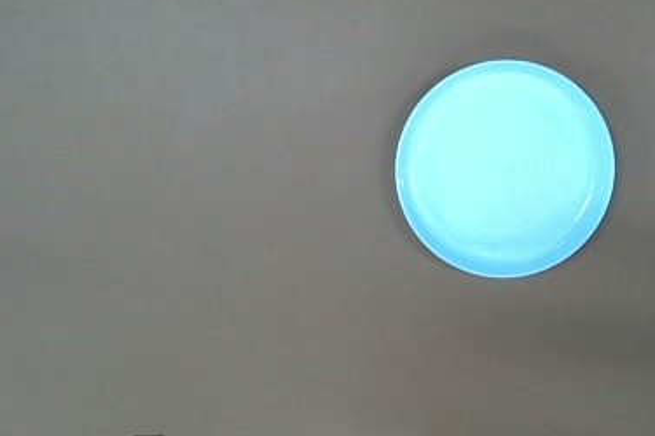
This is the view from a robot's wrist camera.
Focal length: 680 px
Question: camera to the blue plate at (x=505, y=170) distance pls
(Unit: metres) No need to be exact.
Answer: Around 0.59 metres.

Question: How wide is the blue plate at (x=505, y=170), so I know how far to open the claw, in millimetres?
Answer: I'd estimate 187 millimetres.

